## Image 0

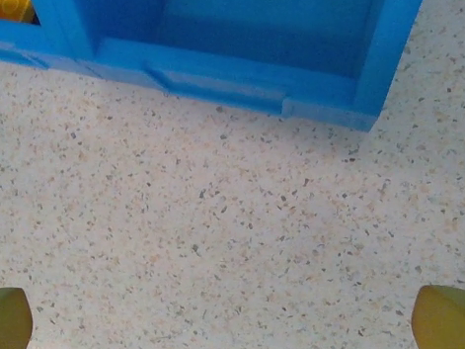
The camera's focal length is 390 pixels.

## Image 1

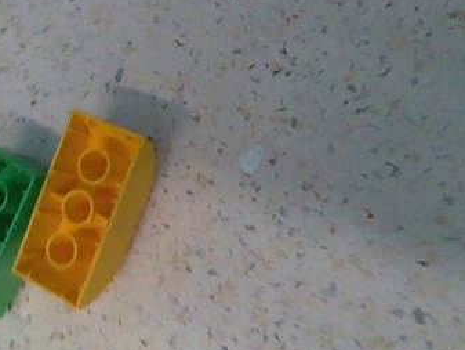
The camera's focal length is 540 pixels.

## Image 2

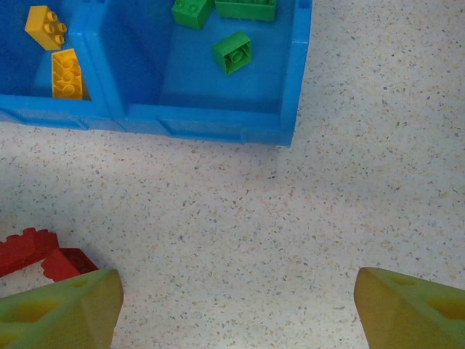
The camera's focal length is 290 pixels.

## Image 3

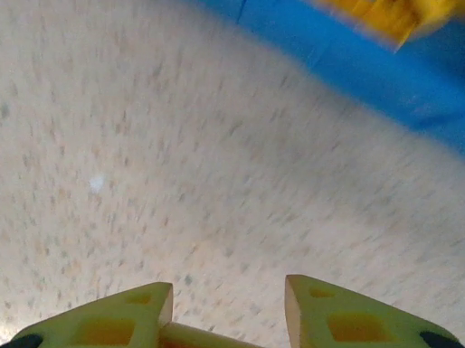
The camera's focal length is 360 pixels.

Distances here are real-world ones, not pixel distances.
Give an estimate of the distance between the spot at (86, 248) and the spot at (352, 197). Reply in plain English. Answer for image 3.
~153 millimetres
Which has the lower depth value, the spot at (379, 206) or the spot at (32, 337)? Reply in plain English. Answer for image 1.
The spot at (379, 206) is closer.
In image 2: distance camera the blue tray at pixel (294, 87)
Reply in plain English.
About 194 millimetres.
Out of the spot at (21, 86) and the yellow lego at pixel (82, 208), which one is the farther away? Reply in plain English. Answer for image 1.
The more distant is the spot at (21, 86).
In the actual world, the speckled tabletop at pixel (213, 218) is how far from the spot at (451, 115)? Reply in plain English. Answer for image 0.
~142 millimetres
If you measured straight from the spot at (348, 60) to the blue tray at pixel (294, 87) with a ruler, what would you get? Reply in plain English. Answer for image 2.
About 140 millimetres, straight-line.
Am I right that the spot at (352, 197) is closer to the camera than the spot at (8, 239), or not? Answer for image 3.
No
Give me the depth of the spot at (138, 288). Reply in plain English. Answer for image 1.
The spot at (138, 288) sits about 197 millimetres away.
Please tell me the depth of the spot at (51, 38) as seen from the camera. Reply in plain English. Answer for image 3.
The depth is 193 millimetres.
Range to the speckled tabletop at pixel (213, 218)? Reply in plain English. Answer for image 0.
Depth: 228 millimetres.
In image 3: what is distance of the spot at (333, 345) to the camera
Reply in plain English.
61 millimetres.
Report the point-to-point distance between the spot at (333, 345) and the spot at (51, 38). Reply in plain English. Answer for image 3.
I get 207 millimetres.
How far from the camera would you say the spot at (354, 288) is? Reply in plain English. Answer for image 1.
It's 176 millimetres away.
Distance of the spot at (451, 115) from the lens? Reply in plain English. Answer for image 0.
It's 210 millimetres away.
